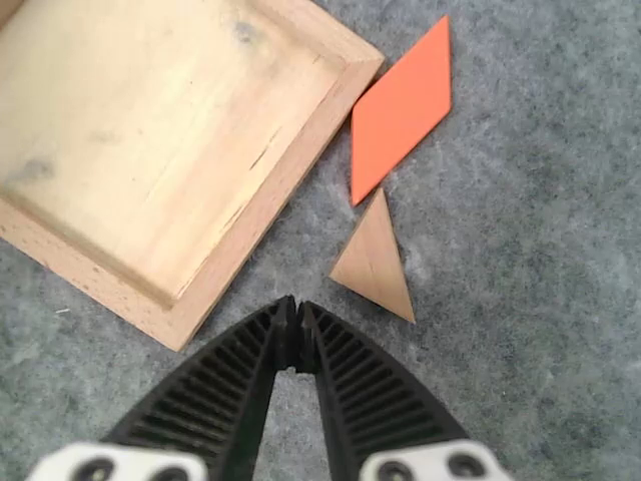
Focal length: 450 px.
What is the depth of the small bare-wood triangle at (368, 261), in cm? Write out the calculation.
Real size ≈ 2.3 cm
Edge pixels: (331, 271), (398, 254)
Size in pixels = sqrt((398 - 331)^2 + (271 - 254)^2) = 69 px
Depth = focal length * real size / size in pixels = 450 * 2.3 / 69 = 15.0 cm
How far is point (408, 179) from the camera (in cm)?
16.4
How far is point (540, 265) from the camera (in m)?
0.17
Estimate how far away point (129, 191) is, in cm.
15.2
